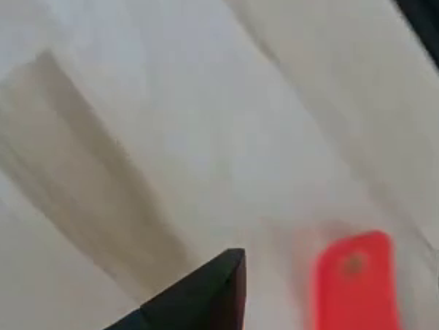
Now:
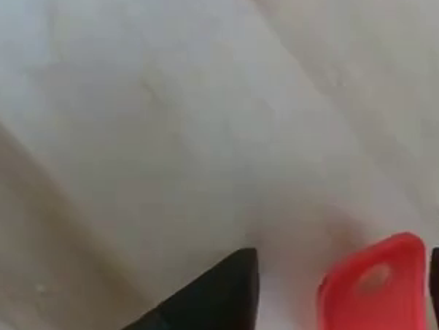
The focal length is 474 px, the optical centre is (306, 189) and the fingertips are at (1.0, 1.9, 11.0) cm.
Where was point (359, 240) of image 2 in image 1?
[341, 234]
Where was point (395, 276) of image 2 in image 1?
[370, 263]
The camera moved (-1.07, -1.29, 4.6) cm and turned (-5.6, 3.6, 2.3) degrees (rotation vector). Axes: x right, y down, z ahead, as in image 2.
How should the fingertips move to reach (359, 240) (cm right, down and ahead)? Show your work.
In image 1: (341, 234)
Lens distortion: small
Without the rotation = (341, 234) rotated by (5.6, -3.6, -2.3) degrees = (312, 187)
Disparity in y = 187 − 240 = -53 px
Pixels from centre = 187 − 189 = -2 px
Depth = (focal length × move down − pixels from centre × move ahead) / disparity = (474 × (-1.29) − (-2) × 4.6) / (-53) = (-611.46 − (-9.2)) / (-53) = -602.26 / (-53) = 11.4 cm
Right of the camera = (x − centre x) × depth / focal length = (359 − 306) × 11.4 / 474 = 1.3 cm
Down from the camera = (y − centre y) × depth / focal length = (240 − 189) × 11.4 / 474 = 1.2 cm
From the fingertips = (right, down, depth) − fingertips = (1.3, 1.2, 11.4) − (1.0, 1.9, 11.0) = (0.3, -0.7, 0.4) cm
If I closed now, would that point be between the fingertips? maybe
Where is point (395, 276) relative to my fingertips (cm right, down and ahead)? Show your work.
In image 1: (370, 263)
Lens distortion: small
Without the rotation = (370, 263) rotated by (5.6, -3.6, -2.3) degrees = (341, 214)
Disparity in y = 214 − 276 = -62 px
Pixels from centre = 214 − 189 = 25 px
Depth = (focal length × move down − pixels from centre × move ahead) / disparity = (474 × (-1.29) − 25 × 4.6) / (-62) = (-611.46 − 115) / (-62) = -726.46 / (-62) = 11.7 cm
Right of the camera = (x − centre x) × depth / focal length = (395 − 306) × 11.7 / 474 = 2.2 cm
Down from the camera = (y − centre y) × depth / focal length = (276 − 189) × 11.7 / 474 = 2.1 cm
From the fingertips = (right, down, depth) − fingertips = (2.2, 2.1, 11.7) − (1.0, 1.9, 11.0) = (1.2, 0.2, 0.7) cm
If I closed now, would that point be between the fingertips? maybe
